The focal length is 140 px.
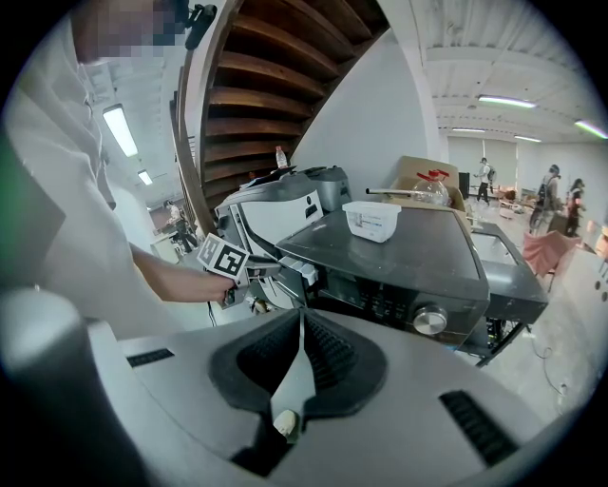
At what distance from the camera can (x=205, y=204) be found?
1.39 metres

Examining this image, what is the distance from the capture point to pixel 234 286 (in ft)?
0.95

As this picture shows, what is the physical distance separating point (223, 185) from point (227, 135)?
2.357ft

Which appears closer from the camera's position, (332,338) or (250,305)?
(332,338)

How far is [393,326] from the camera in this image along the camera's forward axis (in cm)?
27.0

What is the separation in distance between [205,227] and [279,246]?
4.609 ft

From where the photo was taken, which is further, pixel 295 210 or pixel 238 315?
pixel 238 315

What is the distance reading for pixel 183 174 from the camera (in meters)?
1.15

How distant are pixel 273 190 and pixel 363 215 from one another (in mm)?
491

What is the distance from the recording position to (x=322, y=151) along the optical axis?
1587 mm

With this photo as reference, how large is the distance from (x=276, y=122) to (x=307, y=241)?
5.220 feet

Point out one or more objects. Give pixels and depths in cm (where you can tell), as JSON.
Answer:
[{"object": "drawer", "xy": [296, 270]}, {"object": "control knob", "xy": [430, 320], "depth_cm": 19.7}]

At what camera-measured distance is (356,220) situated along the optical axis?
1.375ft

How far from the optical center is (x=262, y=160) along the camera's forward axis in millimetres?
1787

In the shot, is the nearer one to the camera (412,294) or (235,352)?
(235,352)

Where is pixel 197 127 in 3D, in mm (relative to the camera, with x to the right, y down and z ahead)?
(-881, -930, 825)

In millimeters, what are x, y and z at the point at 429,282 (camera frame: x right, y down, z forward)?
(234, 76, 215)

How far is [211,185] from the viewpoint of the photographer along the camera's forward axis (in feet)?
4.92
